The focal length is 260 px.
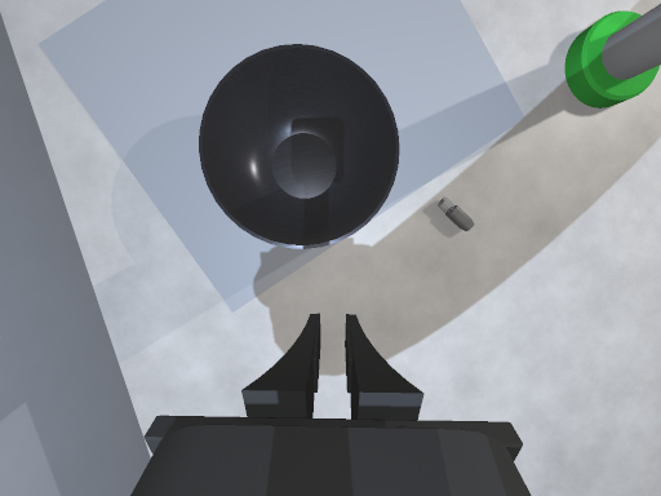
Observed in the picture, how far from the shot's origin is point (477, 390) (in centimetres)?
31.1

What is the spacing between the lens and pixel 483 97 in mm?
285

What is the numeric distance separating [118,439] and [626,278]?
2.965 feet

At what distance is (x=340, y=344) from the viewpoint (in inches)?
11.68

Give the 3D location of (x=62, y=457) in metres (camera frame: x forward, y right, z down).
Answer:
(0.434, -0.448, 0.351)

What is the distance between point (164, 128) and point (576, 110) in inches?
17.78

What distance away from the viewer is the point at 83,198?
0.269 meters

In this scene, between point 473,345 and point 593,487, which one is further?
point 593,487

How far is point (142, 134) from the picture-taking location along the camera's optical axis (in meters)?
0.267

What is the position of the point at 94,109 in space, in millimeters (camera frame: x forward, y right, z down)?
(263, -239, -141)

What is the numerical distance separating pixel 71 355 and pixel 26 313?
0.363ft

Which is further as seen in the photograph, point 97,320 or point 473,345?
point 97,320

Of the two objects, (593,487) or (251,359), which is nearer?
(251,359)

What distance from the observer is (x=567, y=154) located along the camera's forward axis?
0.972 feet

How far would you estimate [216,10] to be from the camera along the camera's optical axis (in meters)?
0.263

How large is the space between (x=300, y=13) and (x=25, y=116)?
63.0 centimetres

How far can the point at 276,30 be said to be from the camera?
0.268 metres
